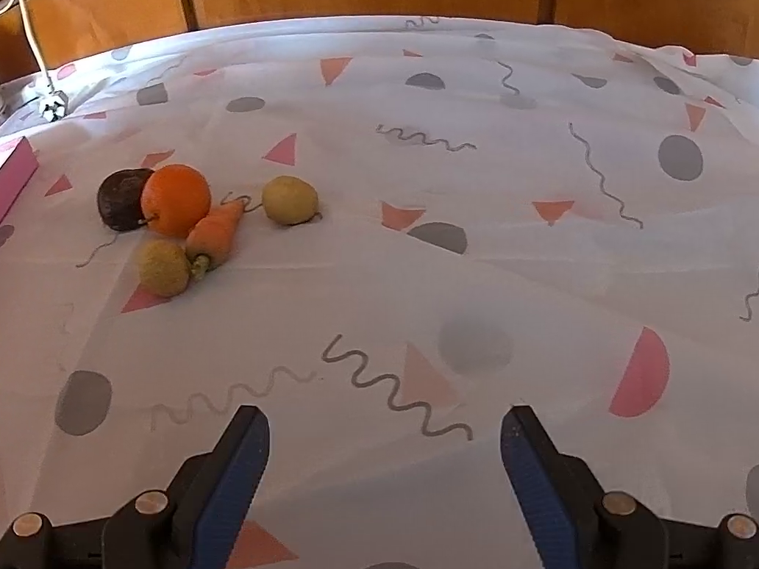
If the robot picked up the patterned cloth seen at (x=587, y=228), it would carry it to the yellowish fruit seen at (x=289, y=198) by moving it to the left in the frame.
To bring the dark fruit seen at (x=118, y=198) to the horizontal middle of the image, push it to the right.
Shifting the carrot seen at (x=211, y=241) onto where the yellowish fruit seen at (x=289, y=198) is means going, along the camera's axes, 0.034 m to the right, 0.023 m up and 0.019 m forward.
